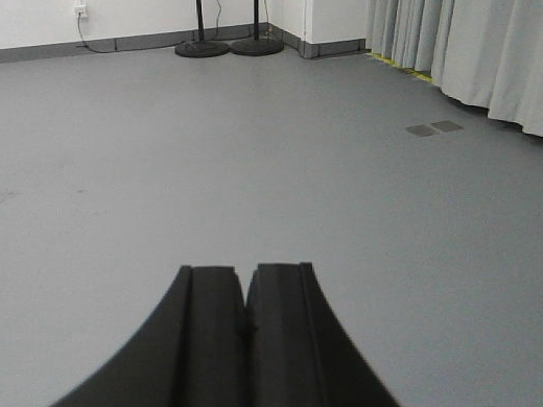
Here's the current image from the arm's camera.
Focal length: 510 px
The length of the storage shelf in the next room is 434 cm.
How far away from the viewer does the spot near (506, 24) sit?
=> ~2.33 metres
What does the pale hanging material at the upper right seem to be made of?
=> Fabric
depth from camera for the spot near (202, 48)
=> ~3.55 metres
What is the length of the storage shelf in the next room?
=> The storage shelf in the next room is 434 cm long.
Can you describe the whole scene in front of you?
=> You are looking across a wide, mostly empty grey floor, with two dark gripper fingers at the bottom of the view. At the far side there are white walls with a dark baseboard, two black poles on round bases, and a cable on the floor. Pale drapes hang at the upper right, near some yellow markings and two dark rectangles on the floor.
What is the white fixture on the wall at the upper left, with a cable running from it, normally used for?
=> It is normally used to supply electrical power to devices that are plugged into it.
